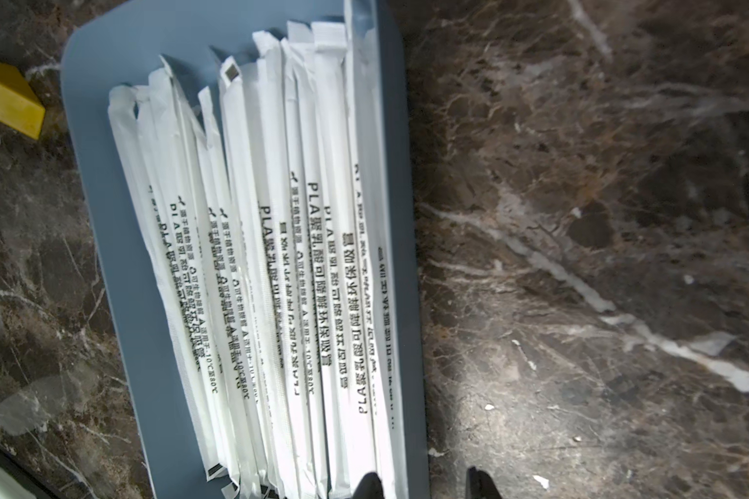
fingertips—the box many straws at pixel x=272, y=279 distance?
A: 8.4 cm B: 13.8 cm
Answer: B
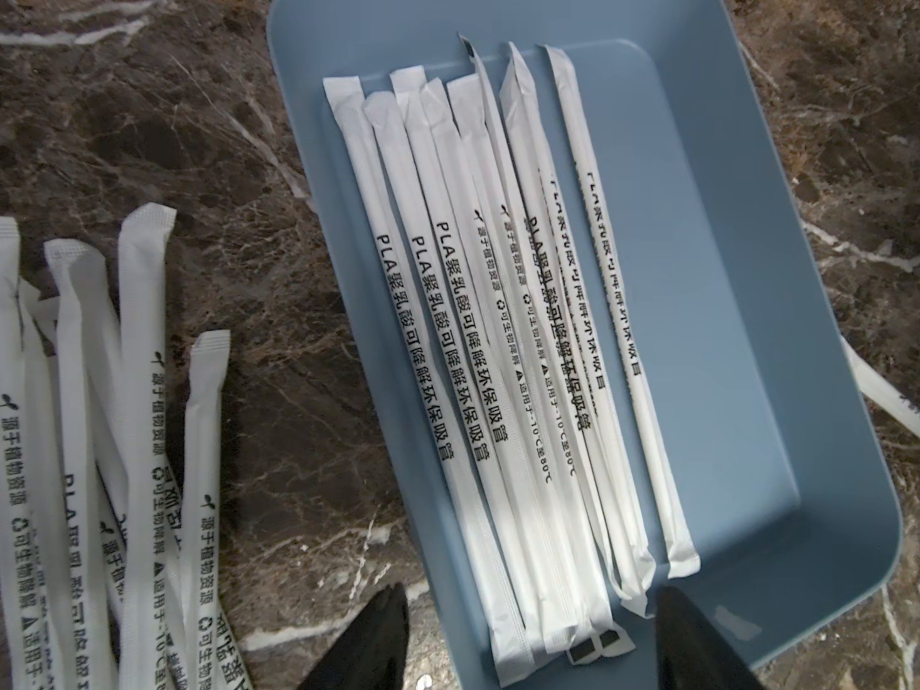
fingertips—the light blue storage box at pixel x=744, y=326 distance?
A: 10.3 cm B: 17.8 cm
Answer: B
